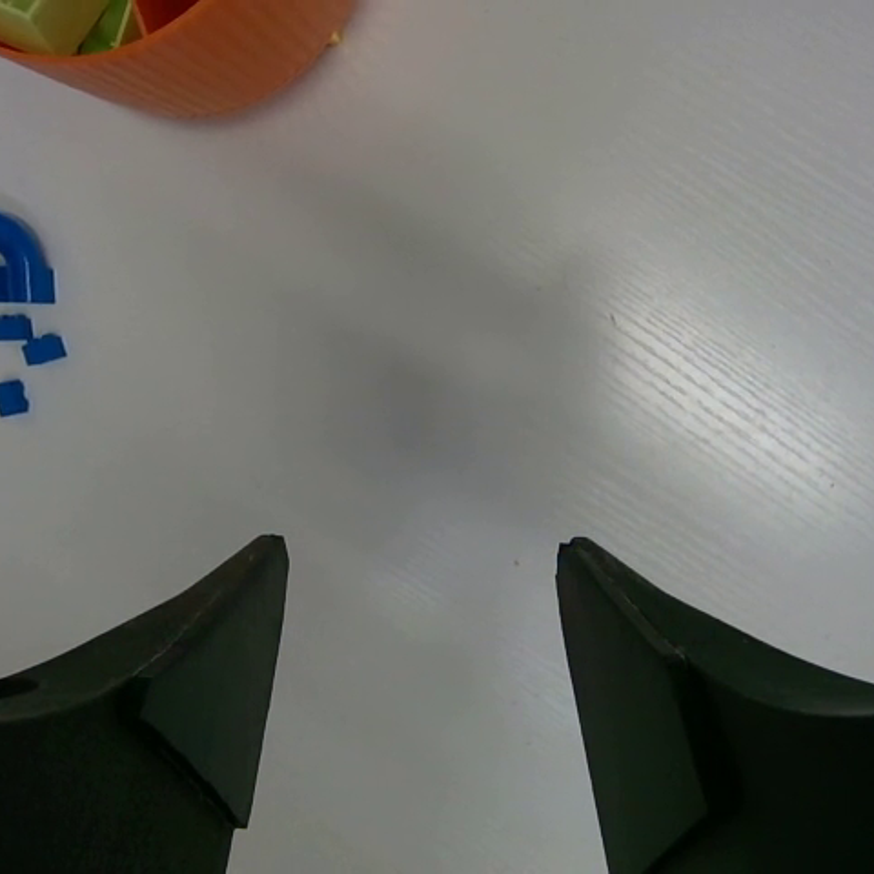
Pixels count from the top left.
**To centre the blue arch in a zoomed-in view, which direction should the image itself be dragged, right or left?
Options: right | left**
right

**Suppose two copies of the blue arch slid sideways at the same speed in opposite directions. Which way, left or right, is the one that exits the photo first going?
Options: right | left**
left

